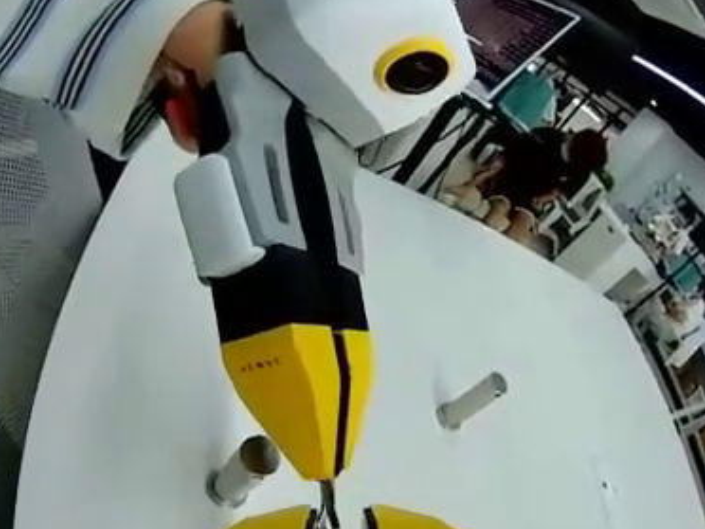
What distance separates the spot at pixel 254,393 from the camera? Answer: about 0.100 m
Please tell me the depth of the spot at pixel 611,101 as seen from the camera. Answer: about 4.564 m
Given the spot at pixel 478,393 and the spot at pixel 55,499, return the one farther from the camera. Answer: the spot at pixel 478,393
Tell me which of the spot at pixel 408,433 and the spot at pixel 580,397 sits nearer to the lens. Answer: the spot at pixel 408,433
